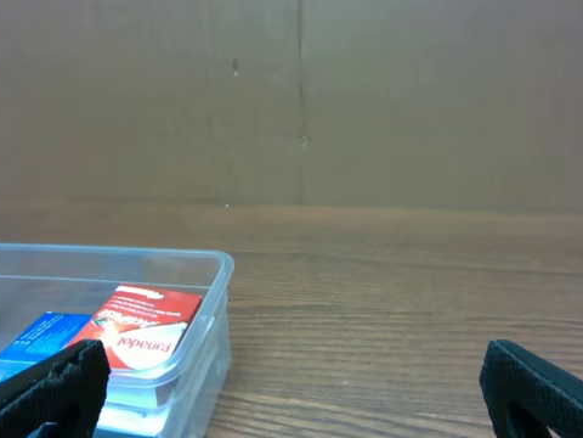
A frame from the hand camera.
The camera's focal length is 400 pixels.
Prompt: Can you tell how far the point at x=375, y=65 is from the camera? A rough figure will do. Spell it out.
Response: Five hundred fifty-five millimetres

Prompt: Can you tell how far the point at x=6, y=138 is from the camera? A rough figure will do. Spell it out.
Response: Seven hundred millimetres

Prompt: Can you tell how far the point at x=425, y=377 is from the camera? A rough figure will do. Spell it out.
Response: Three hundred nineteen millimetres

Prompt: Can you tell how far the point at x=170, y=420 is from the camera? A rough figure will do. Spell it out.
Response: Two hundred thirty-seven millimetres

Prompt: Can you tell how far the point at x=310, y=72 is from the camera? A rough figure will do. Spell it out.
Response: Five hundred seventy-four millimetres

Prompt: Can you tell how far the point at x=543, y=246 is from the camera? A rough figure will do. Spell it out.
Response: Four hundred ninety-two millimetres

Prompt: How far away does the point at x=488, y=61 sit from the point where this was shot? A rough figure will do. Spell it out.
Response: Five hundred thirty millimetres

